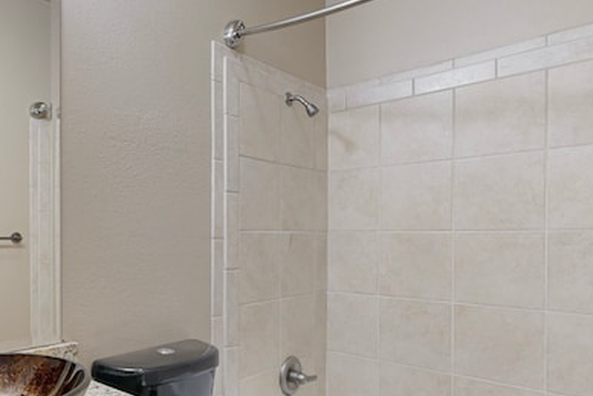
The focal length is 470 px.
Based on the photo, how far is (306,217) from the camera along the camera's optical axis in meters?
2.05

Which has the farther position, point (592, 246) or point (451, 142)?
point (451, 142)

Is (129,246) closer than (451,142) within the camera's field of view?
Yes

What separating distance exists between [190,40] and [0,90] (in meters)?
0.63

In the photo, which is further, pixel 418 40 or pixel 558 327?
pixel 418 40

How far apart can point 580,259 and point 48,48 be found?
1.71 metres

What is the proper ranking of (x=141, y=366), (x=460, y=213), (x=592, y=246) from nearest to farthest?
(x=141, y=366) → (x=592, y=246) → (x=460, y=213)

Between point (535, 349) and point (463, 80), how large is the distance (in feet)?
3.33

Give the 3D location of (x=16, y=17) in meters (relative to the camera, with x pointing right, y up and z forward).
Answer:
(-0.70, 0.45, 1.22)

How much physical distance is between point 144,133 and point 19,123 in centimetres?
35

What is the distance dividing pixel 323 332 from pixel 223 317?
0.63 meters

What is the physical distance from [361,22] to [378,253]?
102 centimetres

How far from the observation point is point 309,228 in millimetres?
2058

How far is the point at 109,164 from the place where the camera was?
1.37 m

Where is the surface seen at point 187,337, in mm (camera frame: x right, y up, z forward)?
(-369, -472, 1548)

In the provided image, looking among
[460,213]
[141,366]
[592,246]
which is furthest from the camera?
[460,213]

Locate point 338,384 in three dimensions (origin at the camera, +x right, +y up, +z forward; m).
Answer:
(0.19, -0.85, 2.07)

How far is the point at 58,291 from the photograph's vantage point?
124 cm

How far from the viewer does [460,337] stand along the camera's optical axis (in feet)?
5.75

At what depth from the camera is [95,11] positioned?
1372mm

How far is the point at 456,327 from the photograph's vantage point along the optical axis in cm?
177

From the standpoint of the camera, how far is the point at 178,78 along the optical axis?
1575 mm

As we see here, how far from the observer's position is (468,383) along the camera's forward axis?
1724mm
